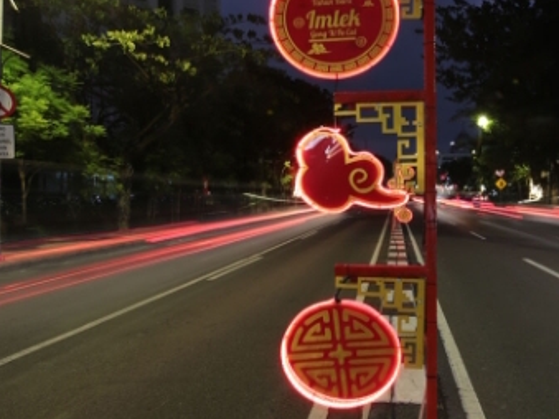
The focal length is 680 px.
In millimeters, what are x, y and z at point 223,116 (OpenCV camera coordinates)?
(-2343, -4038, 29965)

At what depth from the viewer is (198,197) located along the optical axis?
1633 inches

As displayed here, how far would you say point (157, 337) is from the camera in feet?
25.7

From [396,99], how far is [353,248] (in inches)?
591

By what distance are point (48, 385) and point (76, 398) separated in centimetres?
55

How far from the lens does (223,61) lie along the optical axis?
77.4ft

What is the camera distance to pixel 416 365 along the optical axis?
3019 mm

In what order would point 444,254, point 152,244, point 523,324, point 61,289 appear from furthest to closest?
point 152,244 > point 444,254 > point 61,289 > point 523,324

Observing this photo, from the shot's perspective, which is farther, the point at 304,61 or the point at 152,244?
the point at 152,244

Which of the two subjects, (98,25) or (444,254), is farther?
(98,25)

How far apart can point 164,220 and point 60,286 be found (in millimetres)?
23933

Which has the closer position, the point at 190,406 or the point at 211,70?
the point at 190,406

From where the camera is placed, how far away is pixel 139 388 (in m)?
5.84

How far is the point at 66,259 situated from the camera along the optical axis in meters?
17.3

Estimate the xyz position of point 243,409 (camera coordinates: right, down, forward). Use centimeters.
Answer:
(-26, 150, 517)

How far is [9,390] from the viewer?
5.99 m

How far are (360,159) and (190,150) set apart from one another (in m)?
28.1

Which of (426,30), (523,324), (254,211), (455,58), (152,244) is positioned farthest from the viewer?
(254,211)

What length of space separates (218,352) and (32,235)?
732 inches

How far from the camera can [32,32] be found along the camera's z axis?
79.0 ft

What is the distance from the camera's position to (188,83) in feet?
78.0

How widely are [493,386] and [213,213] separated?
3898 centimetres

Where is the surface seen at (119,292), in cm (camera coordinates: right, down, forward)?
(-255, 135, 1144)
